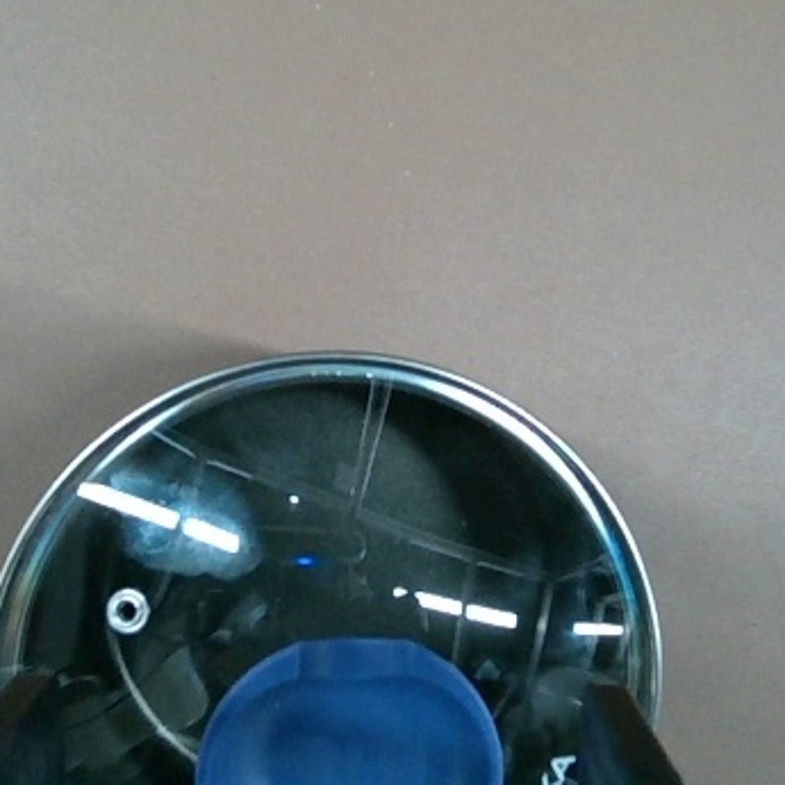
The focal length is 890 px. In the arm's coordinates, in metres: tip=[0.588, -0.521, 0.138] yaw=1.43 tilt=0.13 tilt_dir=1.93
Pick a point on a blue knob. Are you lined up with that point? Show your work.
Blue knob: at (349, 767)
Spot straight below the gripper: (319, 705)
Offset right in the image ≈ 0.006 m
Offset up in the image ≈ -0.014 m
Image right, in the arm's axes = (cos(yaw), sin(yaw)) = (cos(1.43), sin(1.43)) = (0.140, 0.990)
Image up, in the arm's axes = (-sin(yaw), cos(yaw)) = (-0.990, 0.140)
Move = offset right * image right + offset up * image up = 0.006 * (0.140, 0.990) + (-0.014) * (-0.990, 0.140) = (0.015, 0.004) m
New position = tip + move = (0.588, -0.521) + (0.015, 0.004) = (0.603, -0.517) m
Length of the move = sqrt(0.015^2 + 0.004^2) = 0.016 m
Lined up (within 0.02 m)? 0.016 < 0.02, so yes
